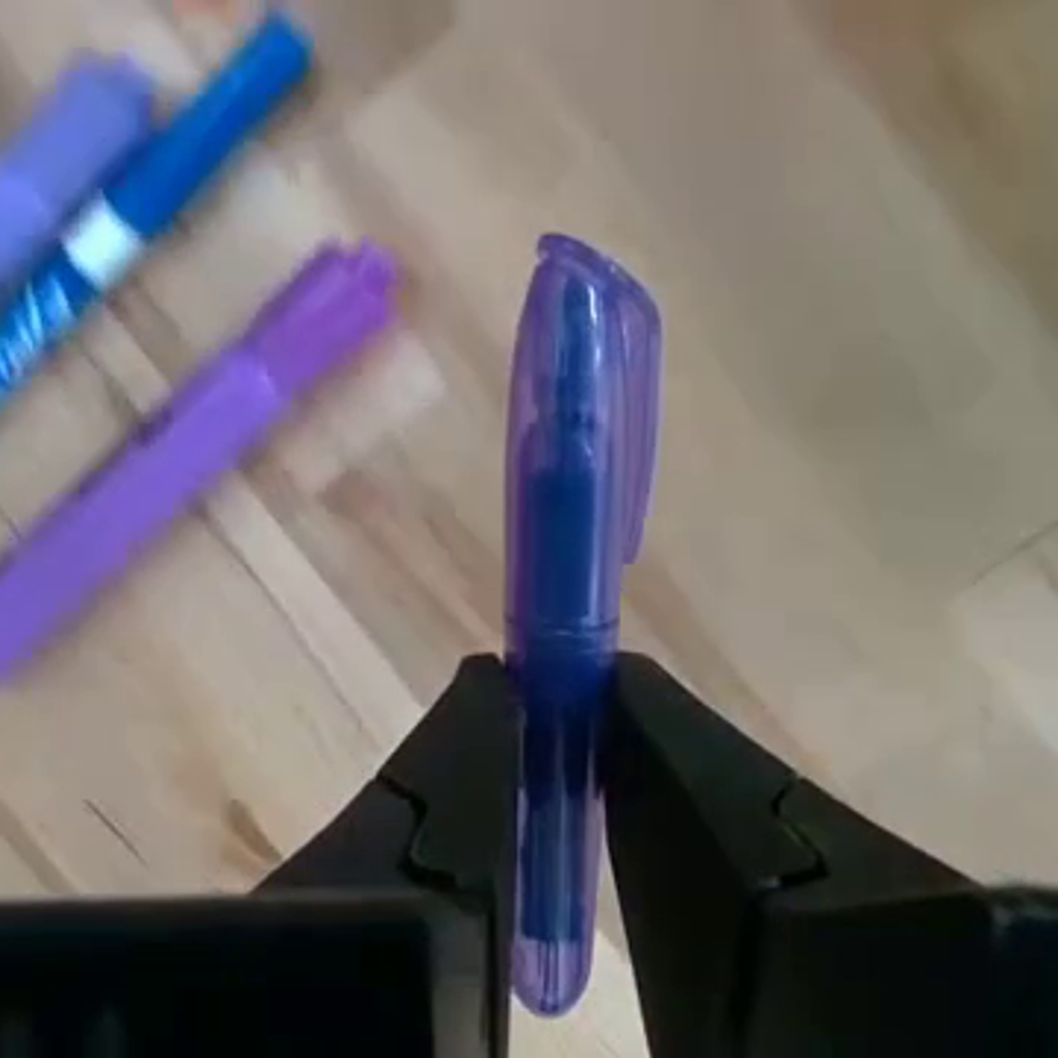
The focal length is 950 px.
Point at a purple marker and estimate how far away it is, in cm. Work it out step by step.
Position in the image: (321, 318)
Edges: (129, 441), (190, 504)
Apparent size = sqrt((190 - 129)^2 + (504 - 441)^2) = 88 px
Real size ≈ 1.7 cm
Distance from the camera = focal length * real size / apparent size = 950 * 1.7 / 88 = 18.4 cm
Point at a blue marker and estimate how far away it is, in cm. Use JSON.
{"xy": [124, 218], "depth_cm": 17.5}
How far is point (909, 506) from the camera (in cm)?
16.8
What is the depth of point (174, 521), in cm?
19.0
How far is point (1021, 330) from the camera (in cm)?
16.2
